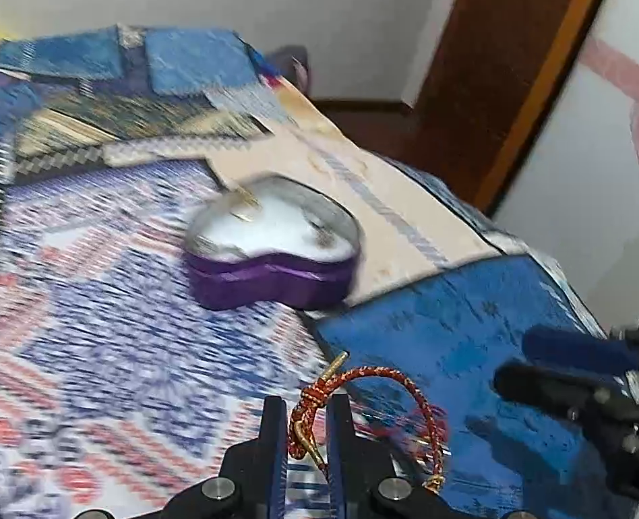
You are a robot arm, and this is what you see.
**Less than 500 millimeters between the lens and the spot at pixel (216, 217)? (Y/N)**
Y

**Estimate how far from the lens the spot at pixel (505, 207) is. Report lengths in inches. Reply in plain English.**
The depth of the spot at pixel (505, 207) is 50.7 inches.

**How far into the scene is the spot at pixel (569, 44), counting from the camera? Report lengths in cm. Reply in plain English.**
Seen from the camera, the spot at pixel (569, 44) lies at a depth of 89.8 centimeters.

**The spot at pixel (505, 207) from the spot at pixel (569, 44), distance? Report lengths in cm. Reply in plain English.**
The vector from the spot at pixel (505, 207) to the spot at pixel (569, 44) has a length of 59.4 centimeters.

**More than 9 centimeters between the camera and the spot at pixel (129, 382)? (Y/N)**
Y

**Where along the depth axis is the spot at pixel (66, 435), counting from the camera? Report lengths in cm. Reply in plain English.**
The spot at pixel (66, 435) lies at roughly 12.9 centimeters from the camera.

